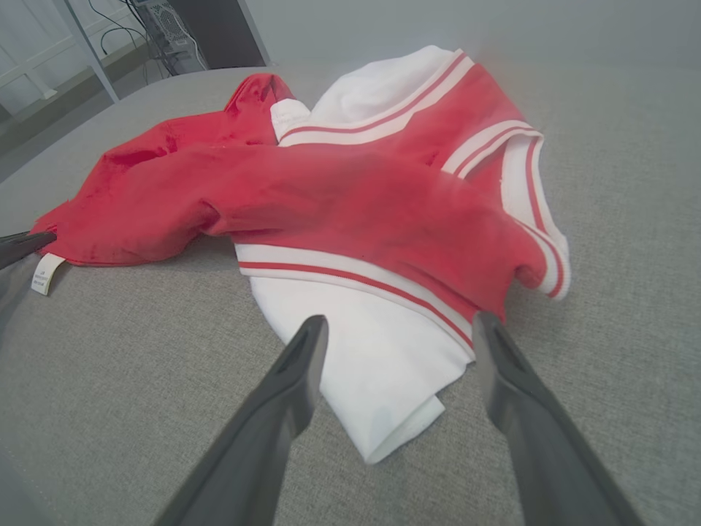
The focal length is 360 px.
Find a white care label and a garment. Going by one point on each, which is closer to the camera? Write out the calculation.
White care label: at (53, 260), depth ~ 27.5 cm
Garment: at (381, 210), depth ~ 16.0 cm
Comparison: 16.0 < 27.5
Closer: garment
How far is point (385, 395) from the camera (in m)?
0.148
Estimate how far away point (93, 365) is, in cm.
21.5
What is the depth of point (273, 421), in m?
0.068
